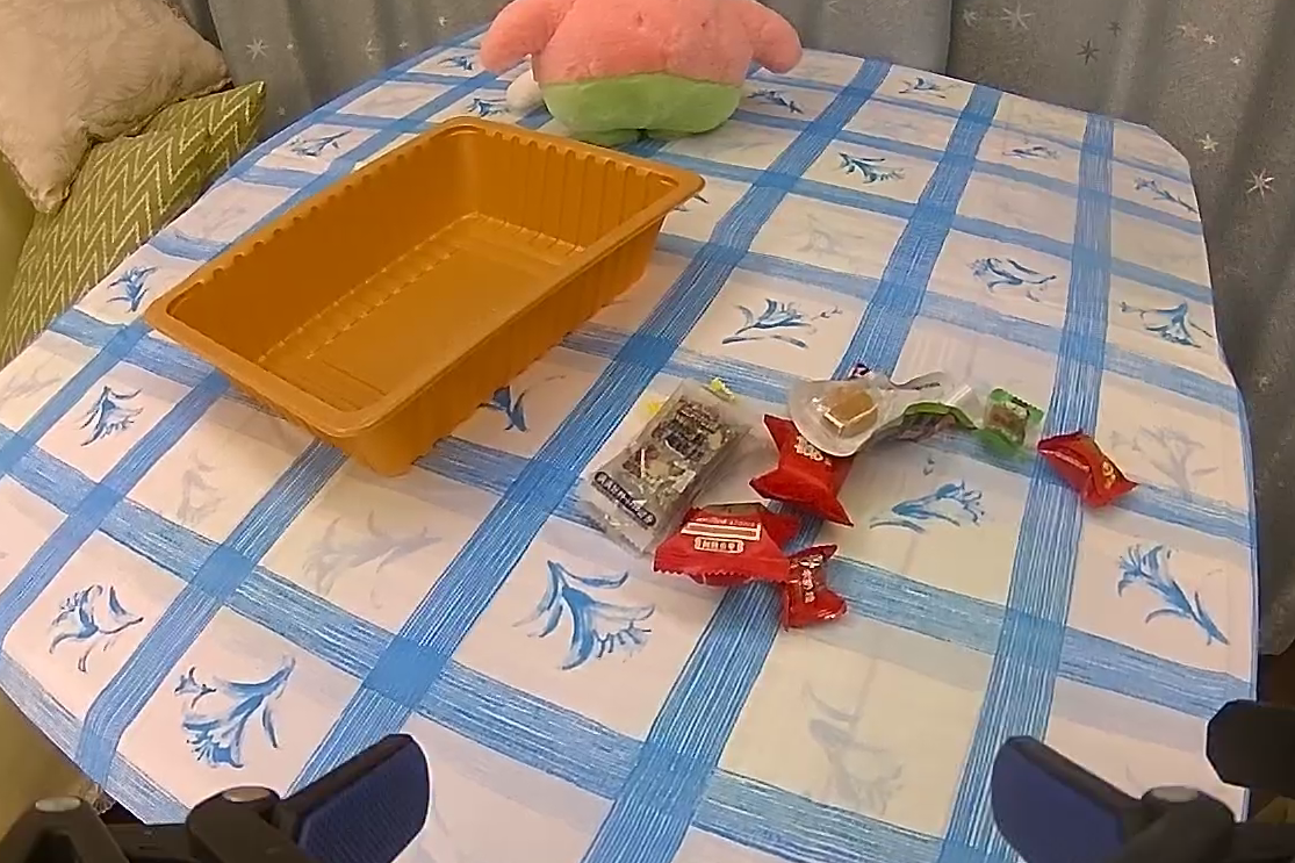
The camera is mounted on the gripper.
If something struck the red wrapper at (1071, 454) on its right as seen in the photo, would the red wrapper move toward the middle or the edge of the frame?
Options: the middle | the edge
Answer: the middle
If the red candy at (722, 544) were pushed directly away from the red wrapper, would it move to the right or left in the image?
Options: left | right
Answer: left
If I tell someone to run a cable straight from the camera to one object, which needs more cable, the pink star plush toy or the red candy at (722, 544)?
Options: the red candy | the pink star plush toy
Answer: the pink star plush toy
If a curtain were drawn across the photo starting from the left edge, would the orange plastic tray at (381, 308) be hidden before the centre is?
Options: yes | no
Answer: yes
